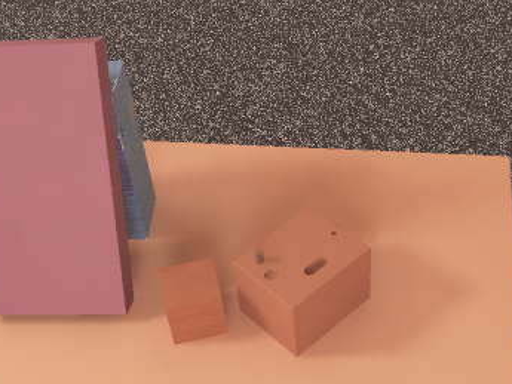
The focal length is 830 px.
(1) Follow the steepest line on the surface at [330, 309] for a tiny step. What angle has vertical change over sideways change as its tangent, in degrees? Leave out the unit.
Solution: 90
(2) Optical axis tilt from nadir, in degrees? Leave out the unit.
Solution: 47
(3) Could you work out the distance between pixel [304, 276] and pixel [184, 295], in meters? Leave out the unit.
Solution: 0.108
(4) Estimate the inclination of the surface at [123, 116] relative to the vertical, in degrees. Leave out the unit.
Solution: 1
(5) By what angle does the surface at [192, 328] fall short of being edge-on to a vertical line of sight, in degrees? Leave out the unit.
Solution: 0
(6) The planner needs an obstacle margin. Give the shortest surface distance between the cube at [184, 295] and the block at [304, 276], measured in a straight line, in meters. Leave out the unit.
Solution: 0.016
